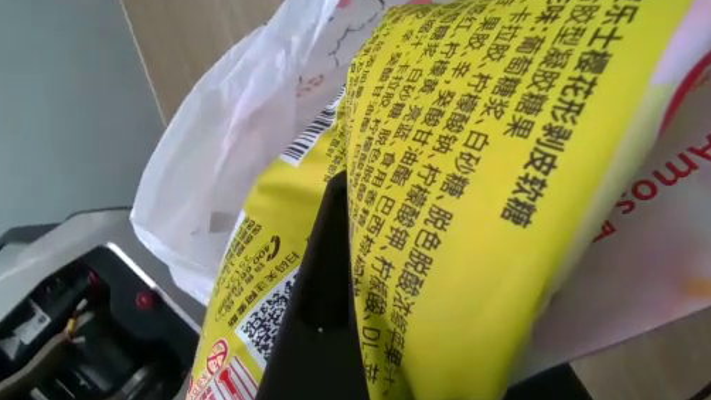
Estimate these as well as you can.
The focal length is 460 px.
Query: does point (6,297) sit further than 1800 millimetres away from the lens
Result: No
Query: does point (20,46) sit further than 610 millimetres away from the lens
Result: Yes
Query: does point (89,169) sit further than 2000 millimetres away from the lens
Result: No
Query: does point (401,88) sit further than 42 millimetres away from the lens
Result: Yes
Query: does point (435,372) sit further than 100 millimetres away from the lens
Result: No
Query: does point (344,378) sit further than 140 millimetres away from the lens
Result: No
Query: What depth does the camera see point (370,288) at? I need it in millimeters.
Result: Point (370,288) sits about 70 millimetres away.
